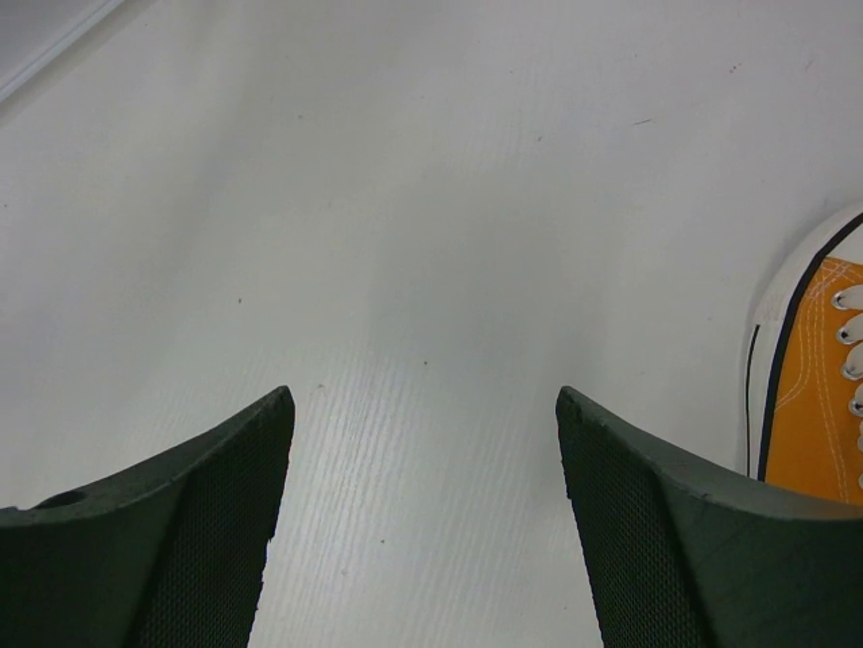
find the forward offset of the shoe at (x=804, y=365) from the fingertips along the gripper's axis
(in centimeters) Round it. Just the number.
6
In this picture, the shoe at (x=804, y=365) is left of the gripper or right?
right
